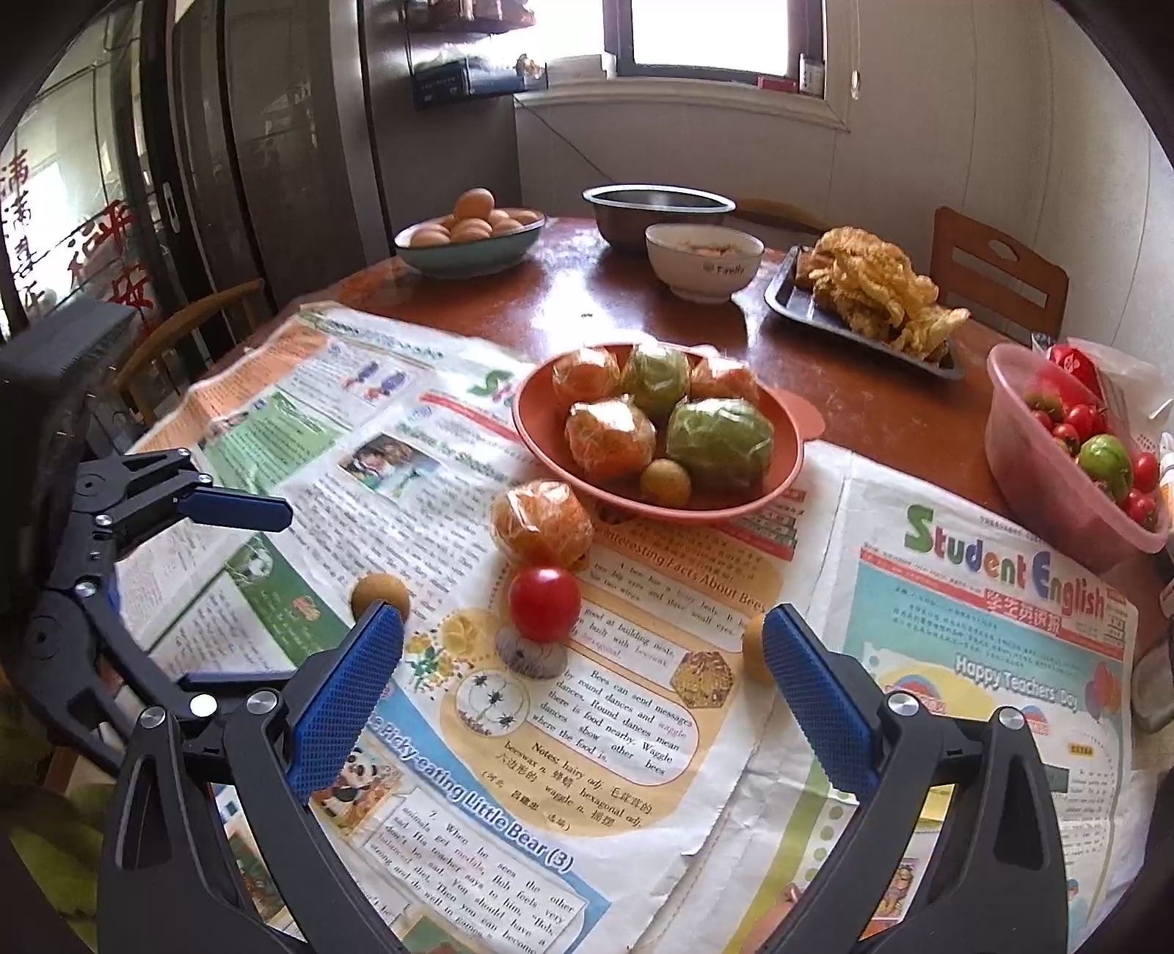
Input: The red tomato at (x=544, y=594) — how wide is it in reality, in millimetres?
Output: ~27 millimetres
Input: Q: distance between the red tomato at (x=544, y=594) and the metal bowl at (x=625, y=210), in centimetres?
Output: ~43.7 centimetres
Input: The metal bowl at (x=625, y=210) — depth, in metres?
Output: ~0.427 metres
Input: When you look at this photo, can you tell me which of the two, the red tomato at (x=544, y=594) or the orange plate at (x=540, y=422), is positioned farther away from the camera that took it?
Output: the orange plate
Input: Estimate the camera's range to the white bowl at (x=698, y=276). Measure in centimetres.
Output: ~35.3 centimetres
